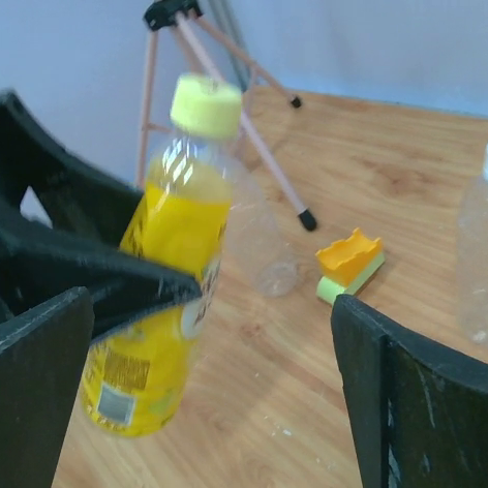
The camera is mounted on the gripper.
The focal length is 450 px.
claw tip to the slim yellow plastic bottle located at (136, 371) distance (cm): 11.2
gap fingertips the orange-and-green block (cm): 33.5
side shift to align with the yellow cap (cm): 0.3 left
the yellow cap forward distance from tips along the approach axis (cm): 8.1
